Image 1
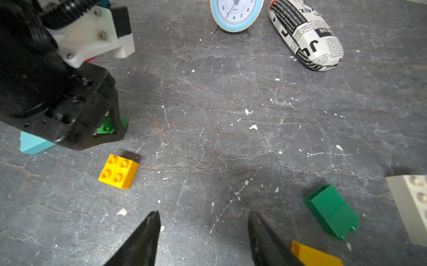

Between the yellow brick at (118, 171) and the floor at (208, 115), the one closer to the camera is the yellow brick.
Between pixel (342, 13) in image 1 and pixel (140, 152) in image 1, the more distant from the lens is pixel (342, 13) in image 1.
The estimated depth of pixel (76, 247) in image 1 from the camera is 6.7 in.
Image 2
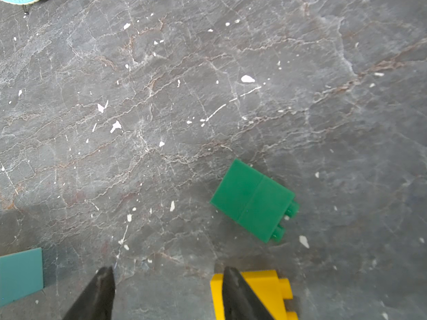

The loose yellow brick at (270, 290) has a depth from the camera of 5.4 in.
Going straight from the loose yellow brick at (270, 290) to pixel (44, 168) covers 8.1 in.
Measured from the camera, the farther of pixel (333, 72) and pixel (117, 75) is pixel (117, 75).
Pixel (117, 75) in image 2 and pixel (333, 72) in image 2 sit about 6.5 in from each other.
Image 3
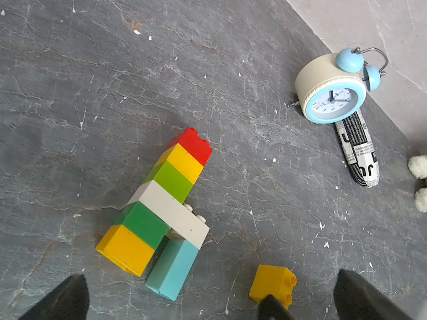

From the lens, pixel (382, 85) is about 22.1 in away.
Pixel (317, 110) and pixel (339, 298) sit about 12.2 in from each other.
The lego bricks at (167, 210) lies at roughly 8.1 in from the camera.
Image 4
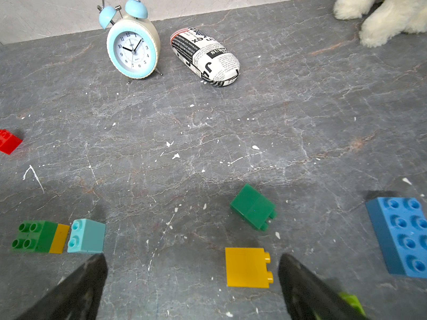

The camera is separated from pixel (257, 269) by 7.0 in.
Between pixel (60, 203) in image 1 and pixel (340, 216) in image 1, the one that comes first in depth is pixel (340, 216) in image 1.
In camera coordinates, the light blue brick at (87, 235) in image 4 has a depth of 7.3 in.
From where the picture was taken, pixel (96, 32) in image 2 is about 7.9 in away.
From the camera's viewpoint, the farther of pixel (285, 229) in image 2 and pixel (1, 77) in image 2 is pixel (1, 77) in image 2.
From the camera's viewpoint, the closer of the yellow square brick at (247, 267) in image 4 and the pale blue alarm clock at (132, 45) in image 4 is the yellow square brick.
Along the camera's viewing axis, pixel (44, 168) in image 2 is 7.6 in out.
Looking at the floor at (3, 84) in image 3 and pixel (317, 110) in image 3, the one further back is pixel (317, 110) in image 3.
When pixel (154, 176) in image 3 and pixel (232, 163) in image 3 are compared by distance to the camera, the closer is pixel (154, 176) in image 3.
